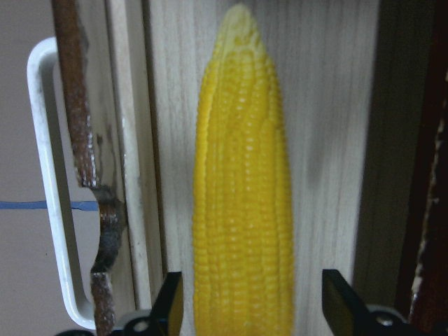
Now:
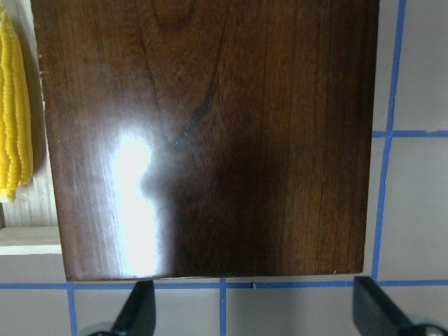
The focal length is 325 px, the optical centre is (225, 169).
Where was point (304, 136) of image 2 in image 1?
out of view
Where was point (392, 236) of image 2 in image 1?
out of view
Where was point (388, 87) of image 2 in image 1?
out of view
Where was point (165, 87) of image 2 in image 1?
out of view
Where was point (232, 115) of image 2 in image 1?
out of view
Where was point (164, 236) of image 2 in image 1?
out of view
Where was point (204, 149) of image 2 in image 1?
out of view
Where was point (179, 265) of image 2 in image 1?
out of view
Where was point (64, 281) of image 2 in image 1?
out of view
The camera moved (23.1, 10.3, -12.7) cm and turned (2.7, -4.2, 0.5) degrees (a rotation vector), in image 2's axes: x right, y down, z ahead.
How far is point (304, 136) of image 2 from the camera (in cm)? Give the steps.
Match in image 1: out of view, so can't triangulate
Depth by eye ≈ 26.1 cm
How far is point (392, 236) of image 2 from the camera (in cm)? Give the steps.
Match in image 1: out of view, so can't triangulate
Depth by eye ≈ 50.7 cm
